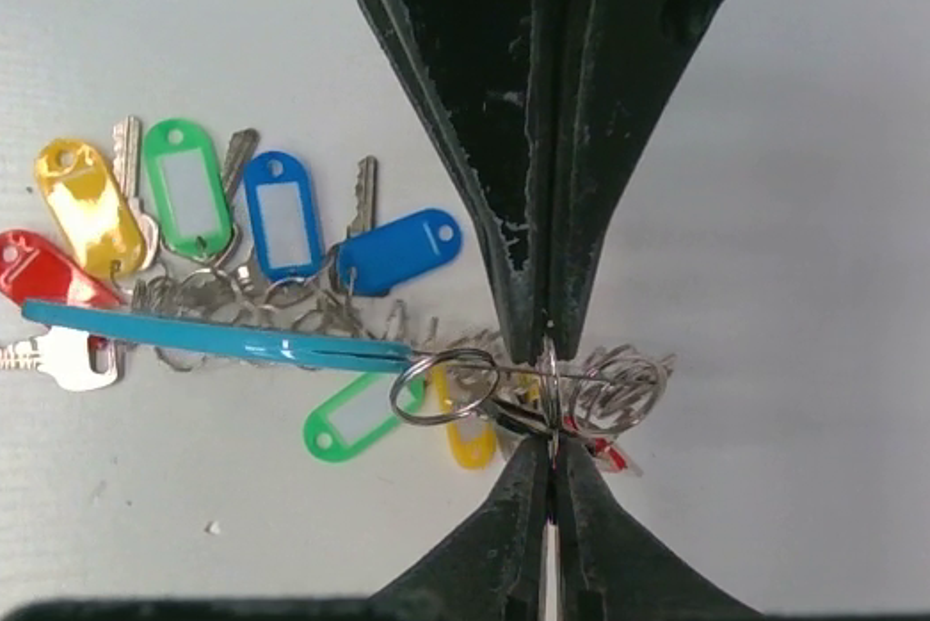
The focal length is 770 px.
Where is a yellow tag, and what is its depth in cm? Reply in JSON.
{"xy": [73, 175], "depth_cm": 25.7}
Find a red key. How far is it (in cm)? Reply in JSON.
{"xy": [32, 269], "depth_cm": 25.4}
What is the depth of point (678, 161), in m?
0.328
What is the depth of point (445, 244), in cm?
29.5
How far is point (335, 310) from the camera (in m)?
0.280
